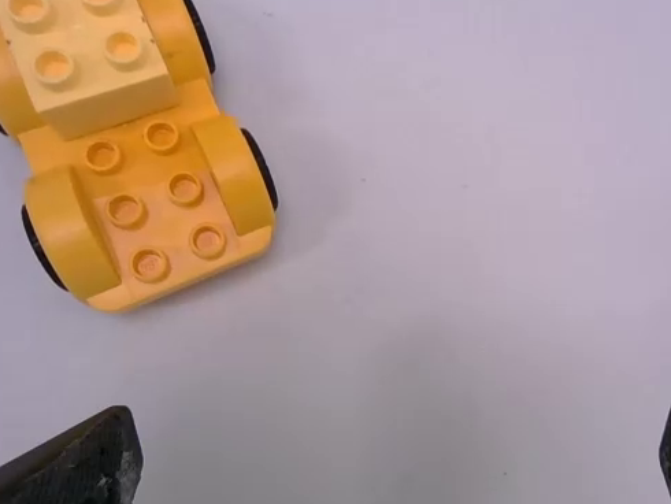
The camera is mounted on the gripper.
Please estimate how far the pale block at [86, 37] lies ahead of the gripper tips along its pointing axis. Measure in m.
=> approx. 0.069 m
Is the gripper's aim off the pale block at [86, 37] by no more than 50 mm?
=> nope
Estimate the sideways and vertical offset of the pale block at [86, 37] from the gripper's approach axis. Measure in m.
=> left: 0.078 m, up: 0.060 m
